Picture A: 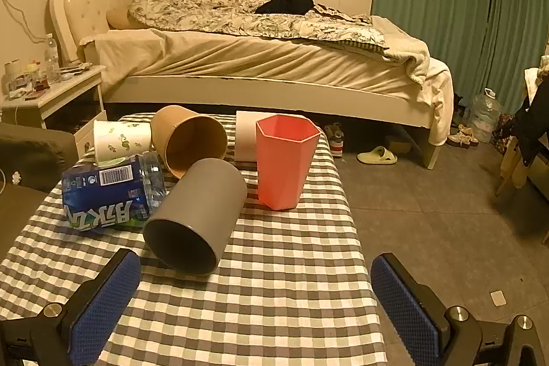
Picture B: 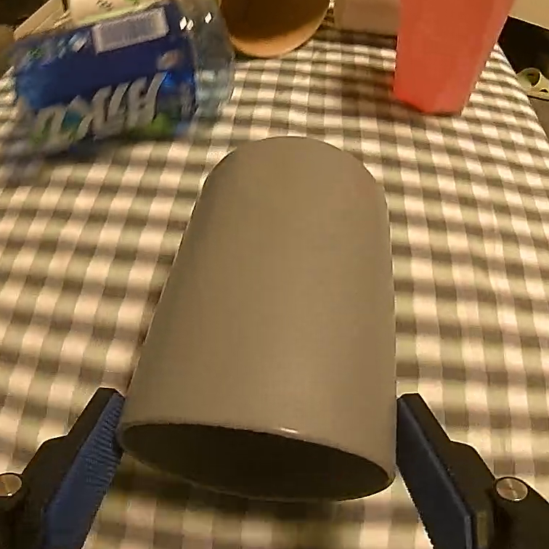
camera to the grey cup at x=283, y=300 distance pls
Roughly 10.0 cm.

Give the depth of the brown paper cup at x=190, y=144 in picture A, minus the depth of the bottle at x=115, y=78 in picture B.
21.5 cm.

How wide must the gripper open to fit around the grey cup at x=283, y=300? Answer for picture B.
Roughly 6.3 cm.

